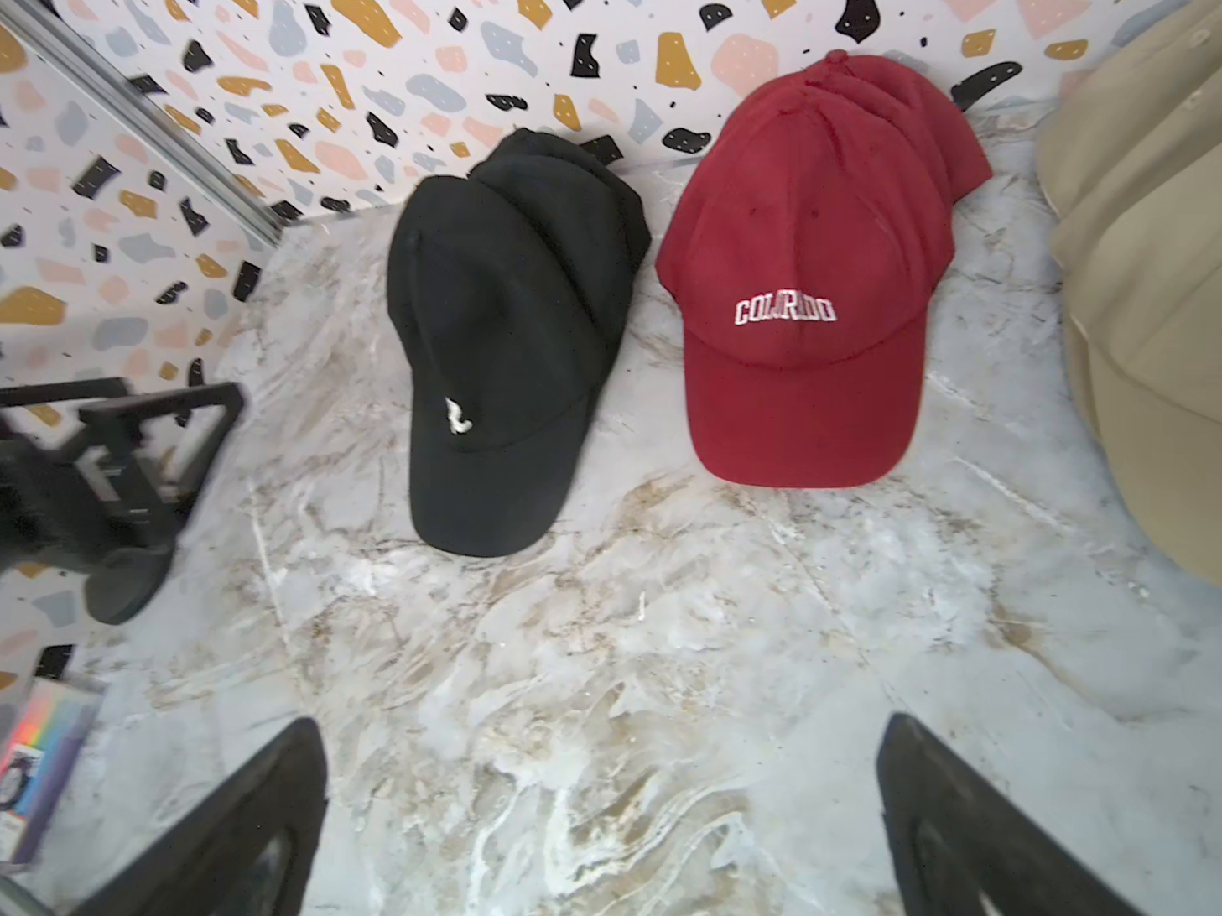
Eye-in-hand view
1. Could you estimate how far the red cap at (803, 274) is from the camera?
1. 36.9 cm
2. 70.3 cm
1
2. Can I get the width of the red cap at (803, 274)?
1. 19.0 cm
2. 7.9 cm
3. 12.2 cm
1
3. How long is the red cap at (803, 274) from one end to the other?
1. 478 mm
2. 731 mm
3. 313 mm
3
